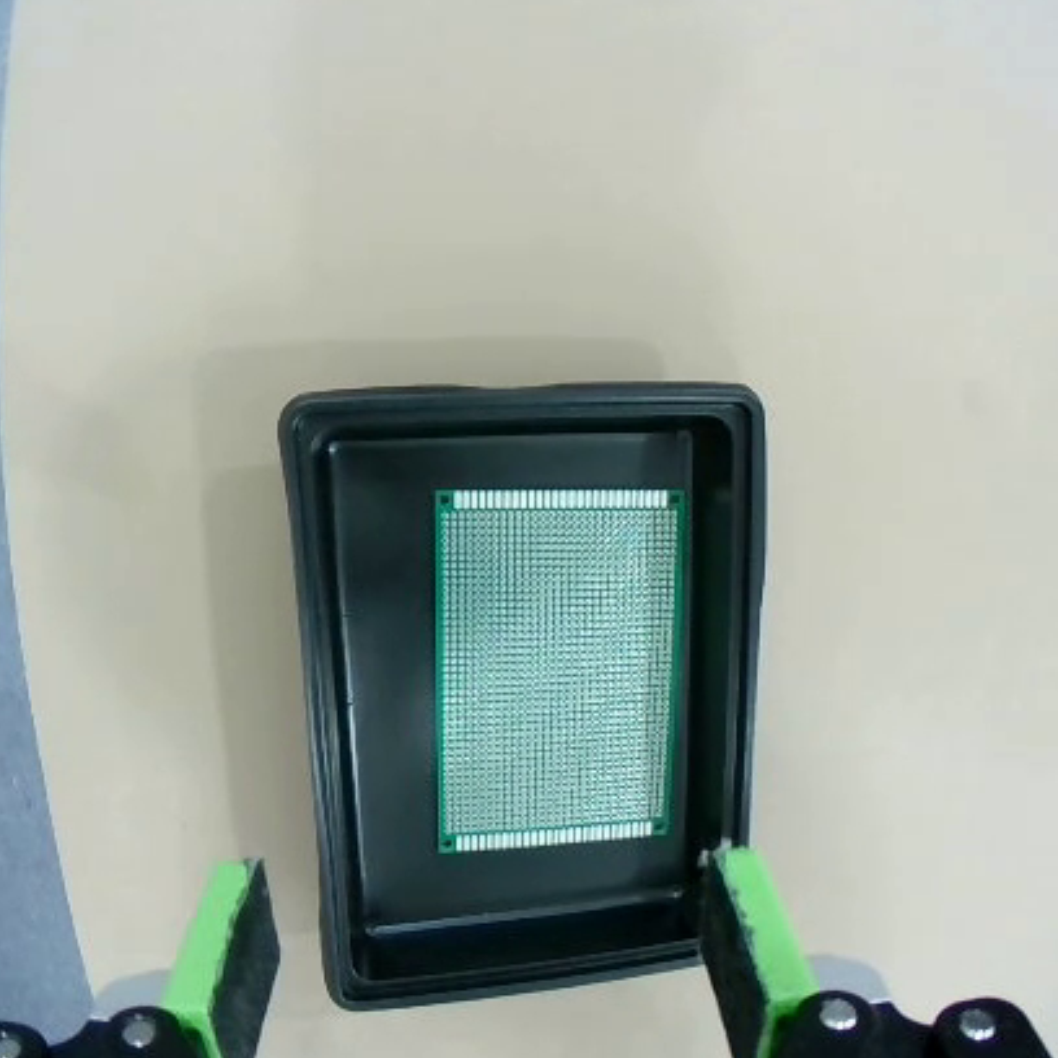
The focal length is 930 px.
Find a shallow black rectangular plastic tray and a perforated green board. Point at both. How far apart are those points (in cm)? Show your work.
Shallow black rectangular plastic tray: pixel (421, 924), depth ≈ 30.7 cm
Perforated green board: pixel (558, 584), depth ≈ 29.1 cm
Offset in the image plane ≈ 12.4 cm
Depth offset = 30.7 - 29.1 = 1.6 cm
Straight-line distance = sqrt(offset in the image plane^2 + depth offset^2) = sqrt(12.4^2 + 1.6^2) = 12.5 cm
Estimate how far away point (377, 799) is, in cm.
29.6
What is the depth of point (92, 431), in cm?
26.2
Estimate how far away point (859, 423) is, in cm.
30.1
